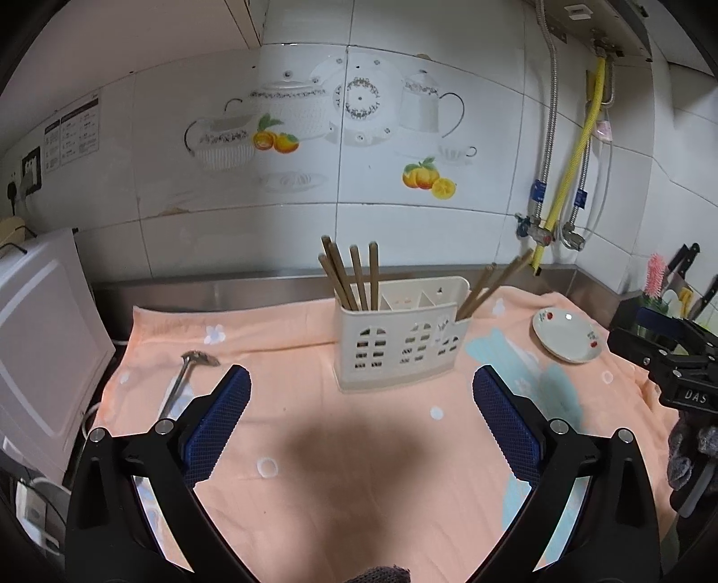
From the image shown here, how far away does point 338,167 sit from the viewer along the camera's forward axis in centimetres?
37.7

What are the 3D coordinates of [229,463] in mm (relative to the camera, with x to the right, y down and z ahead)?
(-154, 202, 249)

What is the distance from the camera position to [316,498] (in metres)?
0.23

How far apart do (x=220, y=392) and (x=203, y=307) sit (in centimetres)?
38.7

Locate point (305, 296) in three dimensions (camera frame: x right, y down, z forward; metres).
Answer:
(-0.090, 0.010, 0.441)

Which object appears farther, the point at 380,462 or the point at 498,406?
the point at 380,462

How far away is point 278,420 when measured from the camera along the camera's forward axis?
316 mm

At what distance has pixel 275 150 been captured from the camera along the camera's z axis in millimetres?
341

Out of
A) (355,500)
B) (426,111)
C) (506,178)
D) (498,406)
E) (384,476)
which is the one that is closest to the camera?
(498,406)

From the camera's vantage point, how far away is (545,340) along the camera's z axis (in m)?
0.48

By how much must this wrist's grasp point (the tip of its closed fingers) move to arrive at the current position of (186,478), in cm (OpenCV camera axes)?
(-4.9, 1.8, -7.9)

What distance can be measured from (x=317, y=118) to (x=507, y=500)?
557 millimetres

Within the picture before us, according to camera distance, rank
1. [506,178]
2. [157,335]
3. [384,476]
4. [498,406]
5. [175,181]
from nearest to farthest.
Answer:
1. [498,406]
2. [384,476]
3. [175,181]
4. [157,335]
5. [506,178]

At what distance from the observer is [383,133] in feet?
1.19

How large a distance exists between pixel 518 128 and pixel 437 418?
51.7 centimetres

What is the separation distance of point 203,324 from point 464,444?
442 millimetres

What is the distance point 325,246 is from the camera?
0.790 ft

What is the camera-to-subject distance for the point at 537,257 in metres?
0.54

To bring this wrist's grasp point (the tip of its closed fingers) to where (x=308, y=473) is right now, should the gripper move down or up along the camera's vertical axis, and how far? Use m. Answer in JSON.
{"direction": "down", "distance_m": 0.174}

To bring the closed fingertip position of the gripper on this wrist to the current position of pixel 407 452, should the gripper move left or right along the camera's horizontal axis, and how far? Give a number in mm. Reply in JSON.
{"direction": "right", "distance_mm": 56}

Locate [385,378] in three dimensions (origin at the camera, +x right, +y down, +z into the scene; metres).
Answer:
(0.033, 0.124, 0.375)

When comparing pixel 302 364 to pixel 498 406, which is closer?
pixel 498 406

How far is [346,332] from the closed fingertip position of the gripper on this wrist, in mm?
190

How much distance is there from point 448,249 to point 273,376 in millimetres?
372

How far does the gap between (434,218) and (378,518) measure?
1.466ft

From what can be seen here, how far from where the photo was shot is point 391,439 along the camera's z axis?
1.020 feet

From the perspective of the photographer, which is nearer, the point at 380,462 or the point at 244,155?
the point at 380,462
